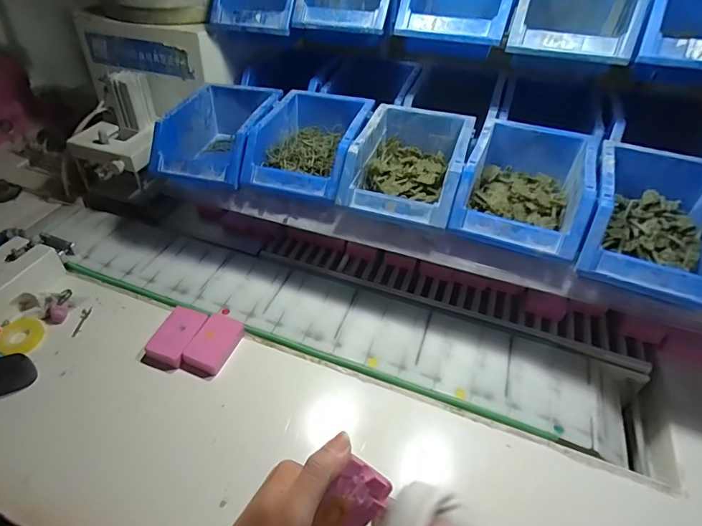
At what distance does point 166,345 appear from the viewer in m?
0.462

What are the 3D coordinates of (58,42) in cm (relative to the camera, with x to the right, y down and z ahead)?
(-78.9, -59.5, 107.4)

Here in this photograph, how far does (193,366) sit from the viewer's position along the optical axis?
0.463 metres

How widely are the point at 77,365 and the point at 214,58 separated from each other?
463mm

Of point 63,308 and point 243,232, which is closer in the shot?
point 63,308

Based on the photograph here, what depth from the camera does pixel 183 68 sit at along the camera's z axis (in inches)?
24.62

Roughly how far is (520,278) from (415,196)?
140 millimetres

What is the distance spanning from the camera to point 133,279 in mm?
552

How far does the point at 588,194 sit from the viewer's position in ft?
1.442

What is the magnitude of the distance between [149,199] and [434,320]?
0.490m

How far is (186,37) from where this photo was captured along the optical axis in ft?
1.952

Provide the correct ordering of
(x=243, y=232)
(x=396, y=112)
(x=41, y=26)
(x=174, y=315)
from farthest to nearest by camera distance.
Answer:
(x=41, y=26) → (x=243, y=232) → (x=396, y=112) → (x=174, y=315)

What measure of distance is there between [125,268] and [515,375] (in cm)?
50.7

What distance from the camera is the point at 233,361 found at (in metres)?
0.476

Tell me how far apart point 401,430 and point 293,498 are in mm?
208

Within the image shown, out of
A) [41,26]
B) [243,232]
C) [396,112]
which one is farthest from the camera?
[41,26]

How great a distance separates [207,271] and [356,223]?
0.219m

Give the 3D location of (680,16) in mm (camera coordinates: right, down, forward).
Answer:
(416, -314, 594)

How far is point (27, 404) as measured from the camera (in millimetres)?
416

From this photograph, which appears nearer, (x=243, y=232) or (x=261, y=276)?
(x=261, y=276)

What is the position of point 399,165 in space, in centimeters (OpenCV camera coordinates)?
(5.9, -12.1, 54.0)

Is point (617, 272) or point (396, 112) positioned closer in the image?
point (617, 272)

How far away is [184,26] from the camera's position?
1.946 feet
